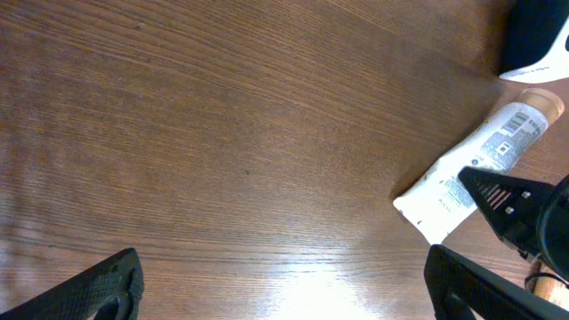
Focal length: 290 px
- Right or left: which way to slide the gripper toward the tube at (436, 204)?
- Right!
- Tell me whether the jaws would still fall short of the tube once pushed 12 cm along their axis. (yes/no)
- Yes
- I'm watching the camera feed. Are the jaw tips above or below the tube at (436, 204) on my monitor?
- Below
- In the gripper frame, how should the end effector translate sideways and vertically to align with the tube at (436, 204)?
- Right by 17.8 cm, down by 12.4 cm
